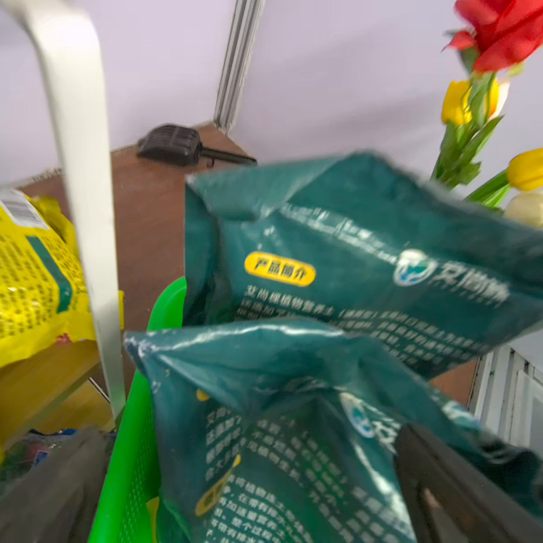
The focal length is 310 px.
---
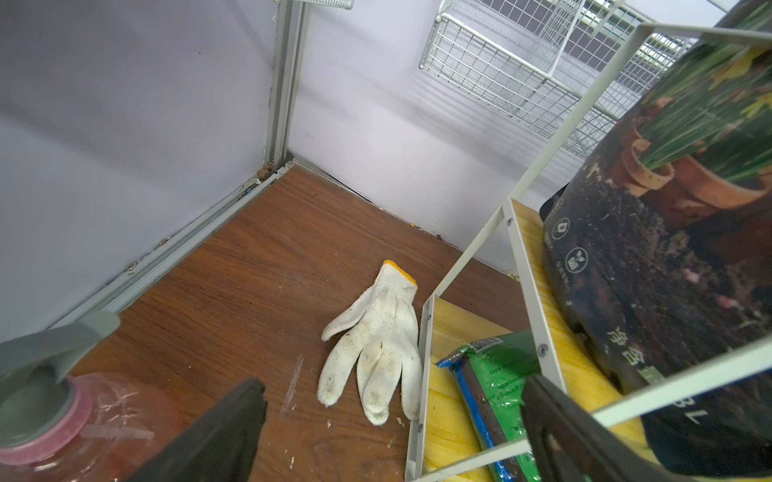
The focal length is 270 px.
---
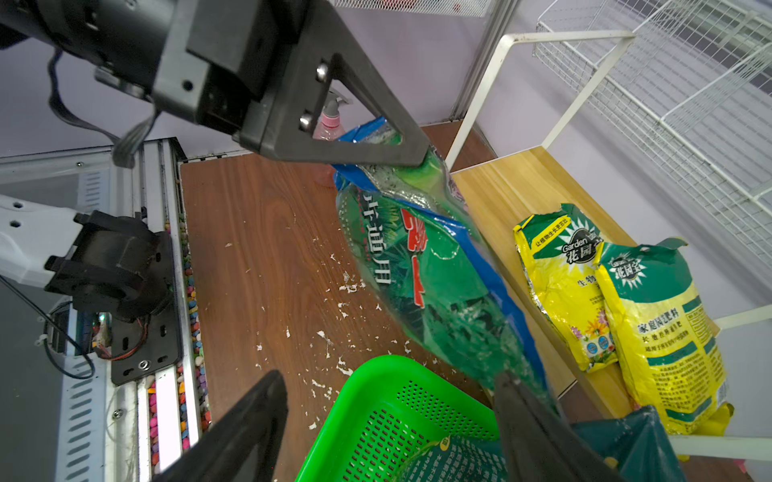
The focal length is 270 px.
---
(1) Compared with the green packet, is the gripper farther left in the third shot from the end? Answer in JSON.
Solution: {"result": true}
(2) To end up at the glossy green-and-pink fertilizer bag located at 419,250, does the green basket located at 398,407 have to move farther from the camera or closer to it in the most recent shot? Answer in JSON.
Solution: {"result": "closer"}
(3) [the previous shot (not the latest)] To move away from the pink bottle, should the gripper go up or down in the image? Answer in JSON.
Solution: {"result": "up"}
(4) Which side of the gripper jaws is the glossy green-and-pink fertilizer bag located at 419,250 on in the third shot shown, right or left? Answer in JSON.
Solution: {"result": "right"}
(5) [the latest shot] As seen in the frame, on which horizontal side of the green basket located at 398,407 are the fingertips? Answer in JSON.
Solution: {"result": "left"}
